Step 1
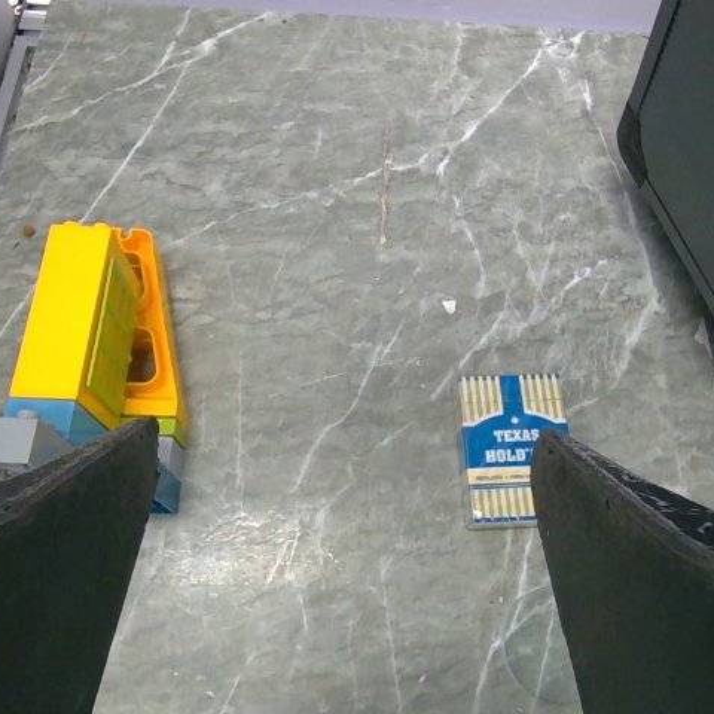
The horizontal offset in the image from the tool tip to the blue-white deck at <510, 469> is 8.9 cm to the right.
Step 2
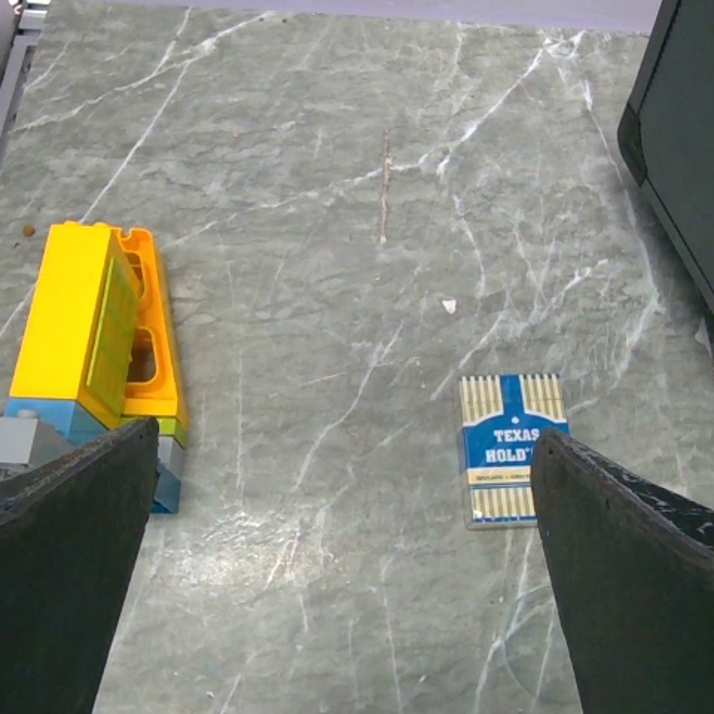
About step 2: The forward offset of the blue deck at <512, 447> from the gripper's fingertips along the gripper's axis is 12.2 cm.
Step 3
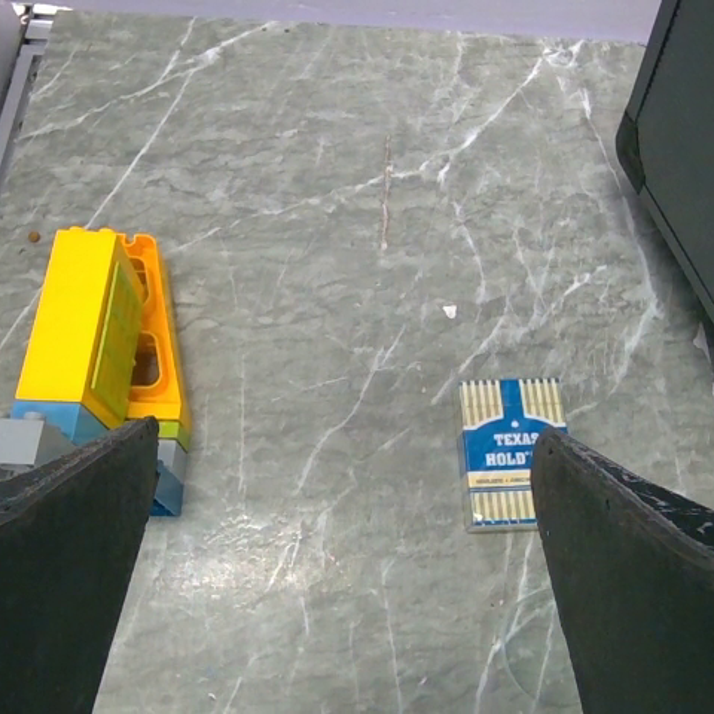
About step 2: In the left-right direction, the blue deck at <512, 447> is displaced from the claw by 9.0 cm to the right.
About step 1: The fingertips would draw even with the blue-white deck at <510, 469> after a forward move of 10.9 cm.
